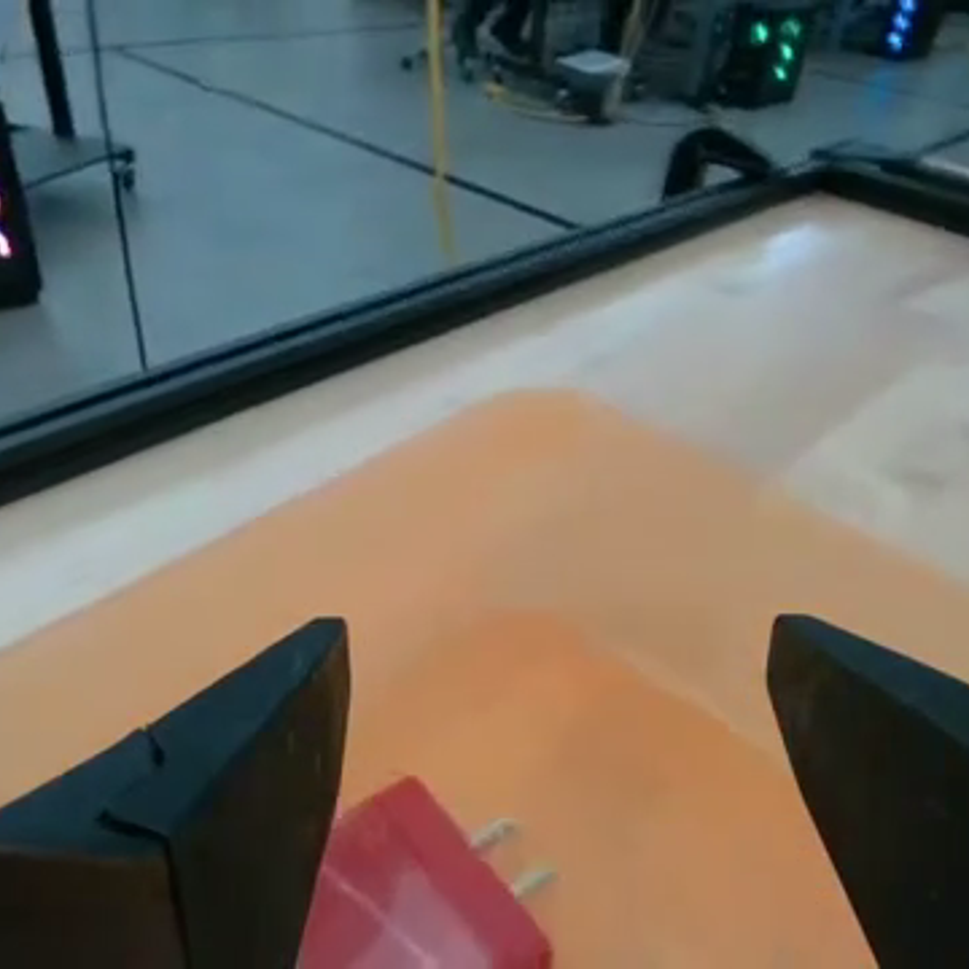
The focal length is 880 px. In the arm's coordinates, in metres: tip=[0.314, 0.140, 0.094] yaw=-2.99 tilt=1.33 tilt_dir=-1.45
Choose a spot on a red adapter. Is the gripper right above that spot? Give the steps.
Red adapter: pixel (415, 881)
Going straight down, the gripper lands at: (492, 944)
Gap right in the picture ≈ -0.014 m
Gap up in the picture ≈ 0.010 m
Picture right, in the arm's axes = (cos(yaw), sin(yaw)) = (cos(-2.99), sin(-2.99)) = (-0.989, -0.151)
Picture up, in the arm's axes = (-sin(yaw), cos(yaw)) = (0.151, -0.989)
Move = gap right * picture right + gap up * picture up = -0.014 * (-0.989, -0.151) + 0.010 * (0.151, -0.989) = (0.015, -0.008) m
New position = tip + move = (0.314, 0.140) + (0.015, -0.008) = (0.329, 0.132) m
Distance to move = sqrt(0.015^2 + (-0.008)^2) = 0.017 m
Lined up (within 0.02 m)? 0.017 < 0.02, so yes
